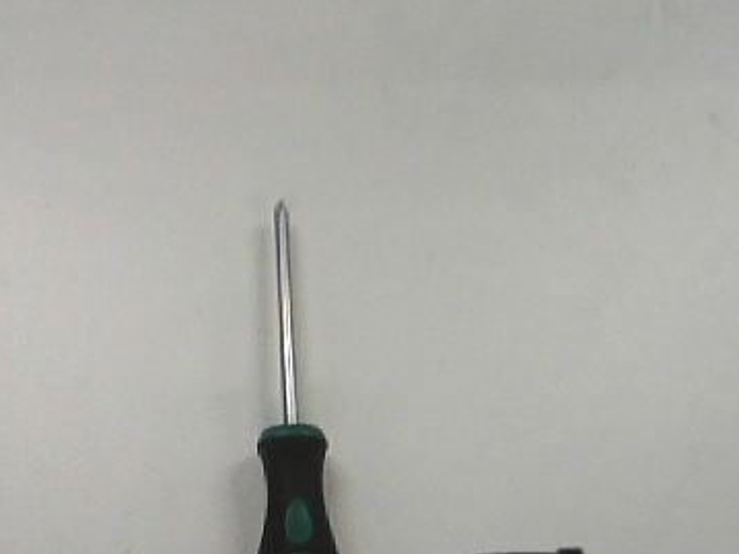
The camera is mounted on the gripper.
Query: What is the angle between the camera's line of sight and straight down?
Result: 30°
